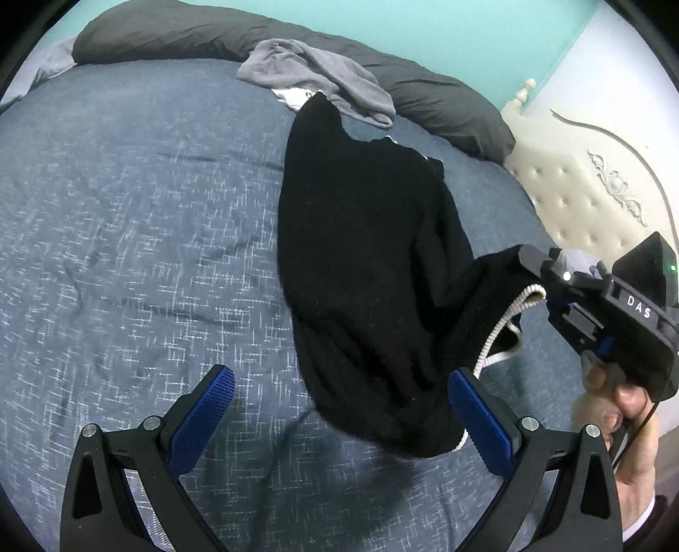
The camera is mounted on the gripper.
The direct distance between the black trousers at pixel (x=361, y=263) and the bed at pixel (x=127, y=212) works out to 21.2 cm.
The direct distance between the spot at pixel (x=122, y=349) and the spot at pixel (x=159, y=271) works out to 6.3 cm.
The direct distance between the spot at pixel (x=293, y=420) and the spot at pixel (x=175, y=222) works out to 18.0 cm.
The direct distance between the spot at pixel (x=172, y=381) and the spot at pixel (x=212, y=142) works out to 28.2 cm.
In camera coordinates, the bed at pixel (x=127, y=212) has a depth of 16.2 cm.
